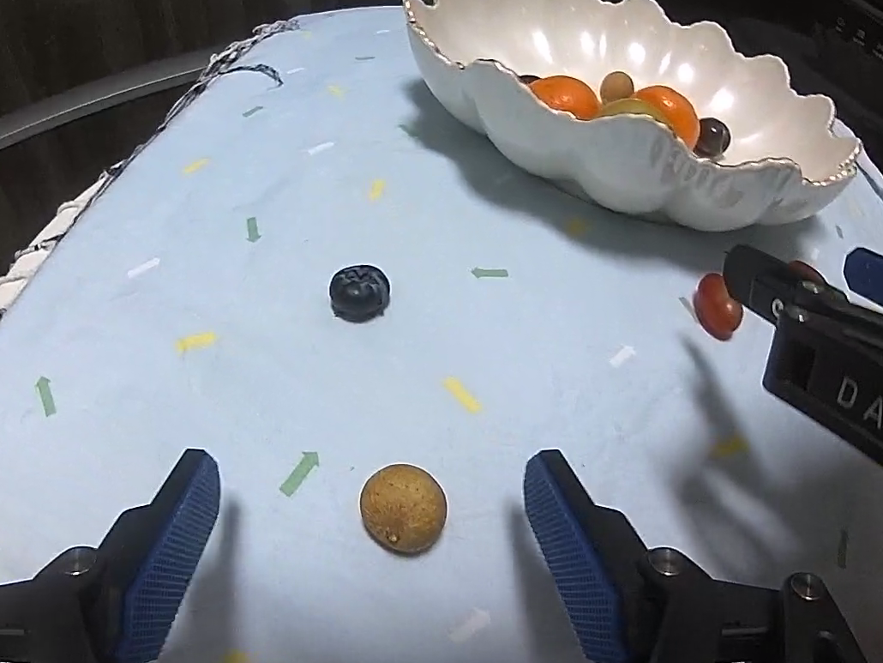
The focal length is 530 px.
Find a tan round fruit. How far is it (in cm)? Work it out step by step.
Location: (403, 505)
Opposite edges: (360, 509), (446, 509)
Apparent size = 446 - 360 = 86 px
Real size: about 2.2 cm
Distance from the camera = focal length * real size / apparent size = 530 * 2.2 / 86 = 13.6 cm
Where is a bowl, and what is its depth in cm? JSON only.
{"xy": [598, 160], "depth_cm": 18.9}
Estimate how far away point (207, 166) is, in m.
0.257
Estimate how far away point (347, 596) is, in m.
0.124
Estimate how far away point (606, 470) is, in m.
0.148
